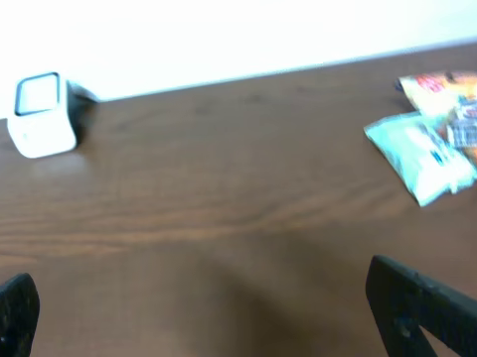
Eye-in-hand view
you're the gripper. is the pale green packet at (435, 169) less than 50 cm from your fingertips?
Yes.
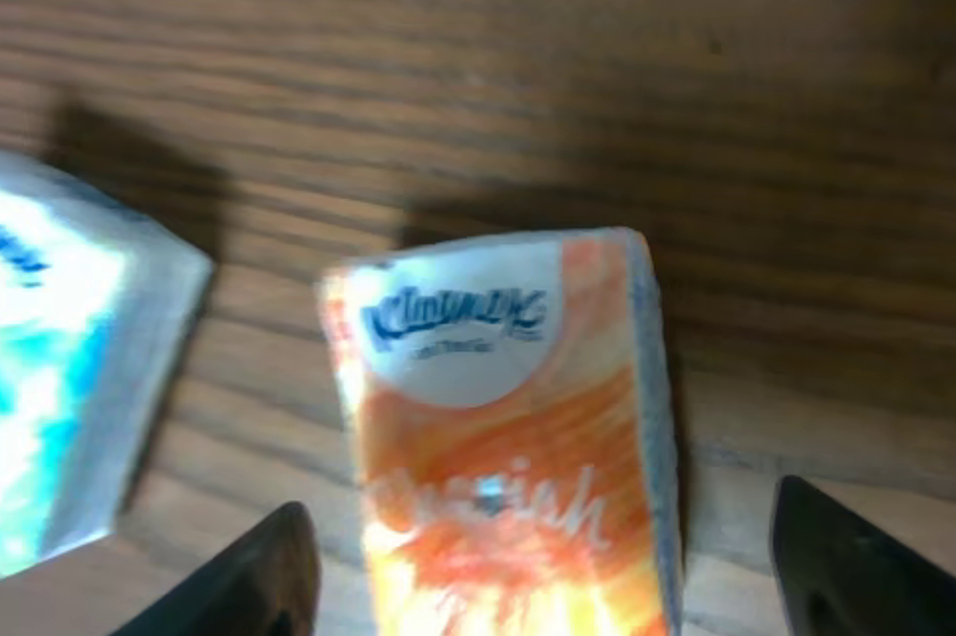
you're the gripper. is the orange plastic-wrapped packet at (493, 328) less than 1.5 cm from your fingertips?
No.
